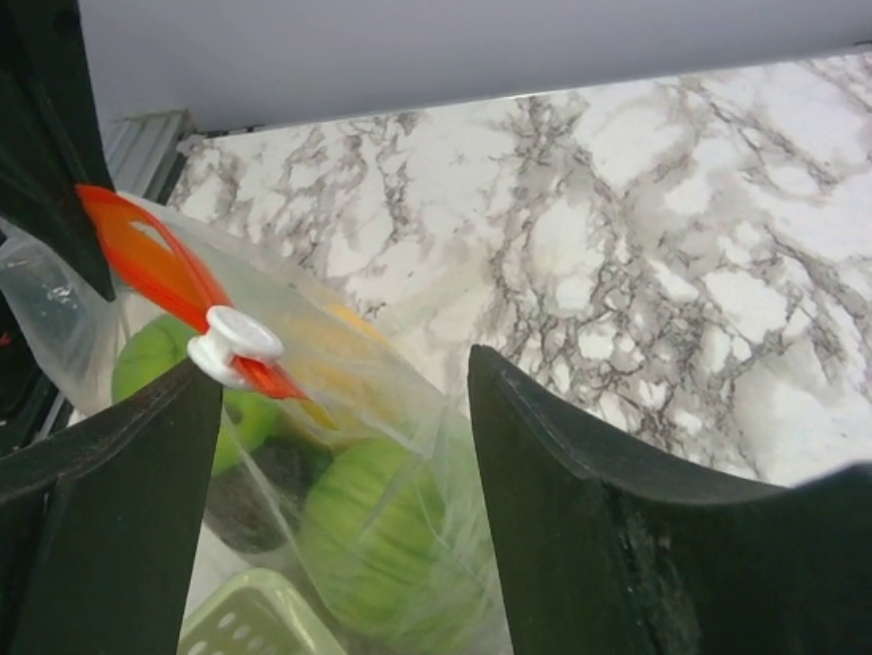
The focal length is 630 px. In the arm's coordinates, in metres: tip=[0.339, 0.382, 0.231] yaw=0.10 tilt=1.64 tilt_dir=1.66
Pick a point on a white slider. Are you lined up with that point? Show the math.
White slider: at (234, 334)
Going straight down, the gripper lands at: (429, 621)
Error right in the image ~ -0.016 m
Error up in the image ~ -0.011 m, after correcting for the viewing angle (in raw pixels, the point is above the landing spot)
Image right, in the arm's axes = (cos(yaw), sin(yaw)) = (cos(0.10), sin(0.10)) = (0.995, 0.100)
Image up, in the arm's axes = (-sin(yaw), cos(yaw)) = (-0.100, 0.995)
Move = error right * image right + error up * image up = -0.016 * (0.995, 0.100) + (-0.011) * (-0.100, 0.995) = (-0.015, -0.013) m
New position = tip + move = (0.339, 0.382) + (-0.015, -0.013) = (0.324, 0.369) m
Length of the move = sqrt((-0.015)**2 + (-0.013)**2) = 0.01985 m
Lined up (within 0.02 m)? 0.01985 < 0.02, so yes
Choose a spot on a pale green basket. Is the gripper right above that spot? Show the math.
Pale green basket: at (256, 616)
Going straight down, the gripper lands at: (429, 621)
Error right in the image ~ -0.066 m
Error up in the image ~ -0.011 m
Image right, in the arm's axes = (cos(yaw), sin(yaw)) = (cos(0.10), sin(0.10)) = (0.995, 0.100)
Image up, in the arm's axes = (-sin(yaw), cos(yaw)) = (-0.100, 0.995)
Move = error right * image right + error up * image up = -0.066 * (0.995, 0.100) + (-0.011) * (-0.100, 0.995) = (-0.065, -0.018) m
New position = tip + move = (0.339, 0.382) + (-0.065, -0.018) = (0.274, 0.364) m
Length of the move = sqrt((-0.065)**2 + (-0.018)**2) = 0.067 m
Lined up (within 0.02 m)? 0.067 >= 0.02, so no
